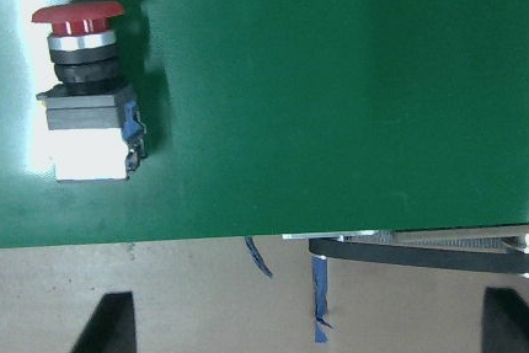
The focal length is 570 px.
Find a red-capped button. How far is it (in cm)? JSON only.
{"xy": [84, 17], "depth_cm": 24.4}
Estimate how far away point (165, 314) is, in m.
0.372
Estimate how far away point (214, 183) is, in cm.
27.7
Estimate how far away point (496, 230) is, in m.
0.270
